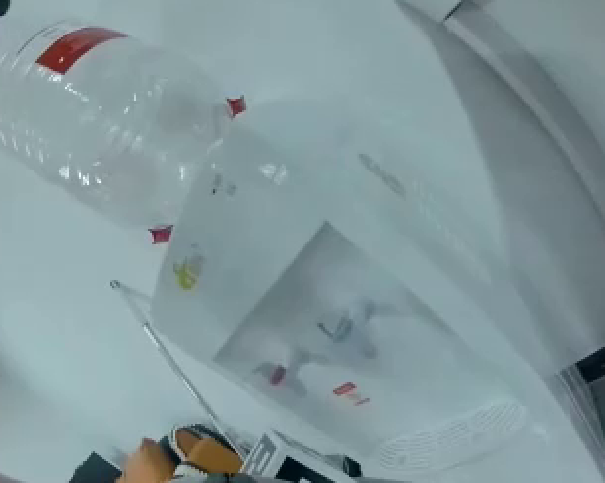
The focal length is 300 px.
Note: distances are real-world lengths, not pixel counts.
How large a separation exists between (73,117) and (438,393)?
1.821 feet

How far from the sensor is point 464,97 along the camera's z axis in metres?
0.41

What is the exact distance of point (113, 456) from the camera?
5.982 feet

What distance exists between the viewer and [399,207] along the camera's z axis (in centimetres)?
26.3

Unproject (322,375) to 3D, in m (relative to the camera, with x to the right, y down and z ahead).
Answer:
(0.030, 0.163, 0.350)

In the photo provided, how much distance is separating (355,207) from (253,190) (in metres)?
0.07

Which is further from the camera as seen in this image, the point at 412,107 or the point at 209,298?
the point at 412,107

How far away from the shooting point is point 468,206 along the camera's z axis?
0.44 m

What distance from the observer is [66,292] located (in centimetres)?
86.8

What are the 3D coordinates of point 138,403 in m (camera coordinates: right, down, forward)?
(-0.762, 0.744, 1.118)

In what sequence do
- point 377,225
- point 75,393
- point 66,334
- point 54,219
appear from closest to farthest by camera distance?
point 377,225, point 54,219, point 66,334, point 75,393

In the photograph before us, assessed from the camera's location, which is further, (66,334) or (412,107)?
(66,334)

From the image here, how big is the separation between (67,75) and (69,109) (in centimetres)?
4.3

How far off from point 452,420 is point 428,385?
2.75 inches

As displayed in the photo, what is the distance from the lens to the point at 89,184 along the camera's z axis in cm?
35.8

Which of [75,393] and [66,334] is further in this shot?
[75,393]

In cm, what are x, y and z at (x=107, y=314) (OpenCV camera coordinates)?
(-66.1, 22.1, 85.4)

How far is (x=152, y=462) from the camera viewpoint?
2.848 ft

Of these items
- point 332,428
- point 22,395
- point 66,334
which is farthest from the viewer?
point 22,395

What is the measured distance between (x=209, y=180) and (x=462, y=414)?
0.37m

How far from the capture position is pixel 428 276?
0.748 feet

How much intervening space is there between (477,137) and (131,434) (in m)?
2.09

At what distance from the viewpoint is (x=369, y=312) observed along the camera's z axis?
286 millimetres
